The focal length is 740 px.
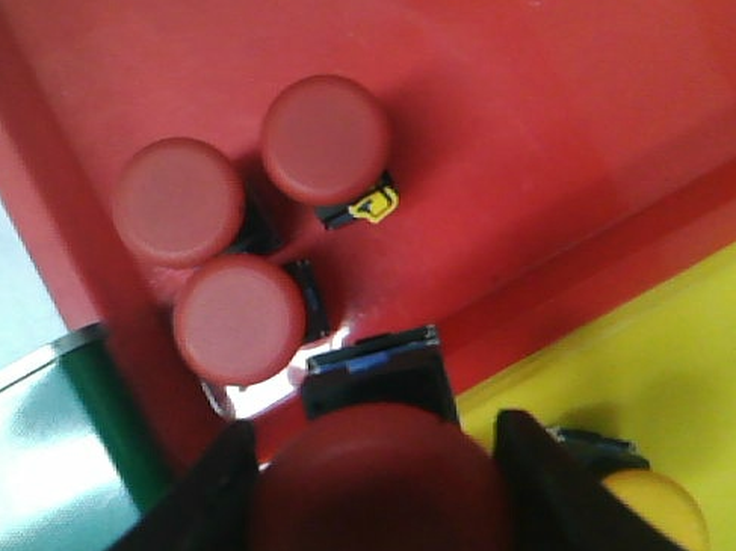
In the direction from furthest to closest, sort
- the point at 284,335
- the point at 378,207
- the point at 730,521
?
the point at 730,521, the point at 378,207, the point at 284,335

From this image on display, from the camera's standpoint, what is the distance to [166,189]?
8.55 inches

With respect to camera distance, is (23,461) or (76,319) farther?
(76,319)

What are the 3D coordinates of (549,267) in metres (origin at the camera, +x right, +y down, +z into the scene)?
(0.069, -0.003, 0.282)

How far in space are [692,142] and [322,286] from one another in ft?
0.502

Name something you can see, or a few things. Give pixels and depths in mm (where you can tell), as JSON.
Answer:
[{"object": "yellow button there", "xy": [659, 514]}, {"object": "red button", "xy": [384, 523], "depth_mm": 93}, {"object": "red tray", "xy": [572, 95], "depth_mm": 290}]

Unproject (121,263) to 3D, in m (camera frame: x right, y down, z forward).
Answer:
(-0.094, -0.005, 0.287)

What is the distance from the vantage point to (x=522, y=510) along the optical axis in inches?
3.76

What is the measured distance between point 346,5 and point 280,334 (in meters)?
0.148

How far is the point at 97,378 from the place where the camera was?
22.8 cm

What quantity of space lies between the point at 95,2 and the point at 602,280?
223mm

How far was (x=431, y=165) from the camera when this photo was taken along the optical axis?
0.955 ft

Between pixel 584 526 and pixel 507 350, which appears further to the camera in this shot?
pixel 507 350

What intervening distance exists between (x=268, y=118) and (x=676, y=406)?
18.9cm

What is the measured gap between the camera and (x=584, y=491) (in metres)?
0.088

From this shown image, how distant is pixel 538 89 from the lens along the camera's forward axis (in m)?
0.291

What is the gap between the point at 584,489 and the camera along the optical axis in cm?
8.8

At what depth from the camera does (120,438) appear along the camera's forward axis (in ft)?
0.742
